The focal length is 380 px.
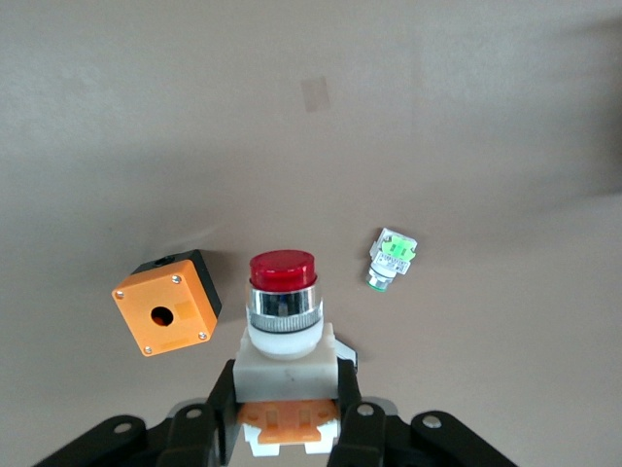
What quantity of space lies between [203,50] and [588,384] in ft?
1.97

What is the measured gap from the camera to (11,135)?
0.36m

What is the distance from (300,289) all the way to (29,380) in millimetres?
497

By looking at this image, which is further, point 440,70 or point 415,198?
point 415,198

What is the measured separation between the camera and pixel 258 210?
15.57 inches

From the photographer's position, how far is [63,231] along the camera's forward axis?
395 mm

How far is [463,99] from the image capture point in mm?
366

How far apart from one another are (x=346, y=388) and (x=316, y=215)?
0.910 feet

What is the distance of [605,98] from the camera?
37.1 centimetres

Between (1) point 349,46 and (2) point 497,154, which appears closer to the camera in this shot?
(1) point 349,46

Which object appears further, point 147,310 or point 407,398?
point 407,398

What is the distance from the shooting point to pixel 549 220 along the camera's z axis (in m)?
0.41

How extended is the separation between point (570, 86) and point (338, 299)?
0.32 metres

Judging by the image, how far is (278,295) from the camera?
0.12 m

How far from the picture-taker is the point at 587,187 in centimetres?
39.9

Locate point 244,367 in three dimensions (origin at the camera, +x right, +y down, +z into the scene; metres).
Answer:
(-0.024, 0.045, 0.131)

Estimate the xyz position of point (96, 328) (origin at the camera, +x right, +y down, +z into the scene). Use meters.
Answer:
(-0.252, 0.105, 0.434)
